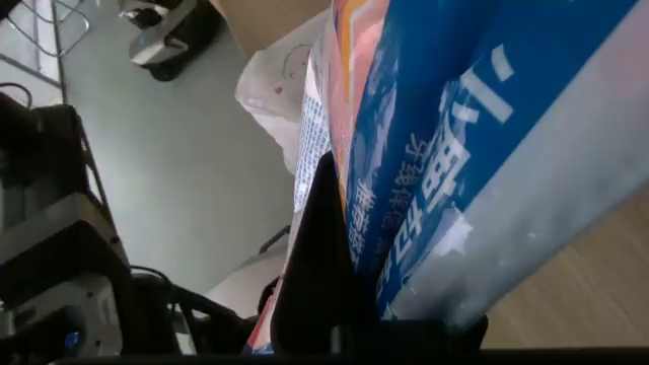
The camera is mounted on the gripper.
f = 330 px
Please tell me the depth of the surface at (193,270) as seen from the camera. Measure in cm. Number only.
143.5
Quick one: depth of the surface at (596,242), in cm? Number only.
31.9
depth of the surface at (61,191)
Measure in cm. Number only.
45.9
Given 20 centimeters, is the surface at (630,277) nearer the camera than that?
no
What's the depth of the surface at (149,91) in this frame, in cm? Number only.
202.3
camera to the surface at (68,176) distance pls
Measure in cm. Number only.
47.9
